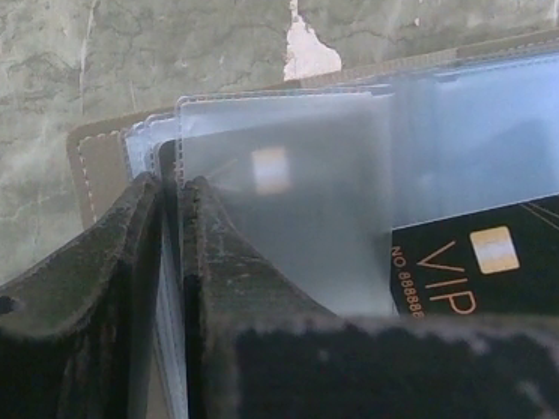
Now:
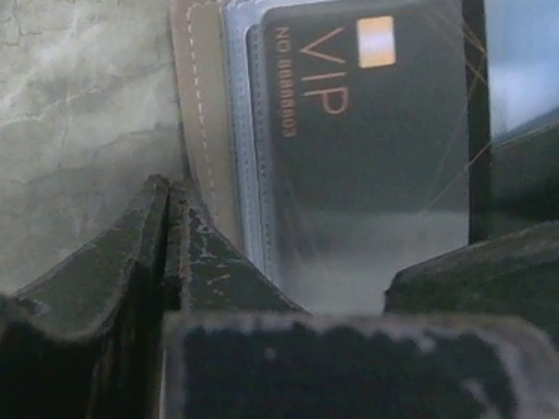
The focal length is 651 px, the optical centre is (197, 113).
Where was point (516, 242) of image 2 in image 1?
moved
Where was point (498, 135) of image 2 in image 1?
moved
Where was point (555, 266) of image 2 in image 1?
moved
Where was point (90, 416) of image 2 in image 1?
on the gripper
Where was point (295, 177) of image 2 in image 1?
hidden
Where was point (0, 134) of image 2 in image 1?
out of view
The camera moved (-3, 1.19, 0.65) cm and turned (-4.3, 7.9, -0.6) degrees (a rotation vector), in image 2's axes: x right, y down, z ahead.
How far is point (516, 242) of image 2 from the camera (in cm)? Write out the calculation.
Same point in image 1: it moved, so can't triangulate
Depth ≈ 11.1 cm
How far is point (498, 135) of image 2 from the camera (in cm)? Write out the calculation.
Same point in image 1: it moved, so can't triangulate
Depth ≈ 16.2 cm
